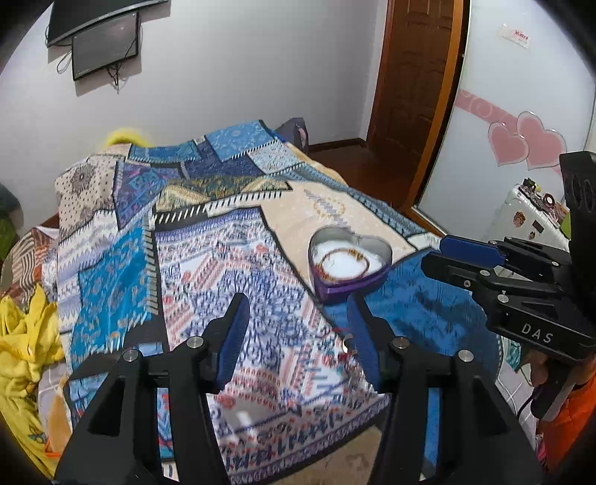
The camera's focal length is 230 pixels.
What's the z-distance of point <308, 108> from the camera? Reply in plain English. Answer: 5.2 ft from the camera.
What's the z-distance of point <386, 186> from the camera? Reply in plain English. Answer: 5.4 ft from the camera.
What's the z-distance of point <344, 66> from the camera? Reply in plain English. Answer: 4.8 ft from the camera.
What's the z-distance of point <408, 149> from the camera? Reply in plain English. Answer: 5.6 ft from the camera.
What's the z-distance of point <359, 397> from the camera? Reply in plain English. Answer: 0.5 ft from the camera.
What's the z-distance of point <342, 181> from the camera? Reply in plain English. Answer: 2.0 ft from the camera.
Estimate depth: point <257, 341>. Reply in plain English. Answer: Approximately 0.7 ft.
